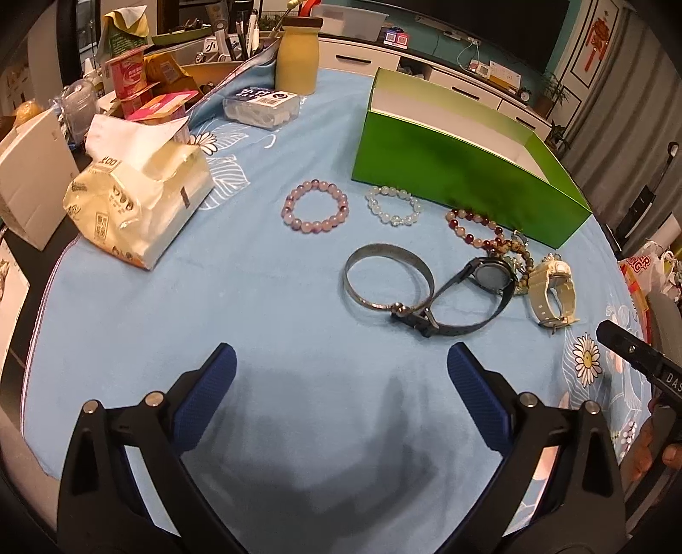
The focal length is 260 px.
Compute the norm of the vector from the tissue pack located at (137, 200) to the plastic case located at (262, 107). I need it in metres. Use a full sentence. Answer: distance from the tissue pack located at (137, 200) to the plastic case located at (262, 107) is roughly 0.193 m
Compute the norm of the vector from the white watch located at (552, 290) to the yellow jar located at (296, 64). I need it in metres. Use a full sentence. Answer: distance from the white watch located at (552, 290) to the yellow jar located at (296, 64) is roughly 0.450 m
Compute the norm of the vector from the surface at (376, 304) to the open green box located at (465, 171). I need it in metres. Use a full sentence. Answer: distance from the surface at (376, 304) to the open green box located at (465, 171) is roughly 0.145 m
